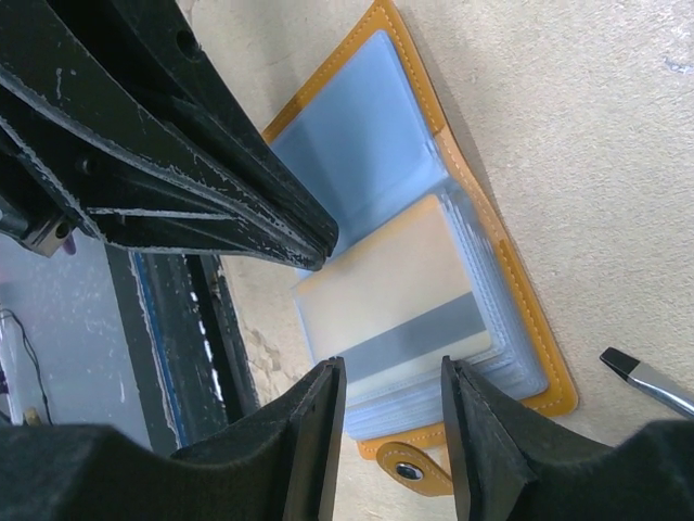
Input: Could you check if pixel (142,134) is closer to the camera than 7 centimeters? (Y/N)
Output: N
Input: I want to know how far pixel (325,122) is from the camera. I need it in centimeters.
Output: Approx. 19.3 centimeters
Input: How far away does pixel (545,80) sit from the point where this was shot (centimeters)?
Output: Approx. 13.8 centimeters
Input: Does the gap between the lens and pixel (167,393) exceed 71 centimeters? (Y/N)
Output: N
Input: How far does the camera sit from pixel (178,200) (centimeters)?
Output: Approx. 16.3 centimeters
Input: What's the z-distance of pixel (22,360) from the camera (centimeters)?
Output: Approx. 62.0 centimeters
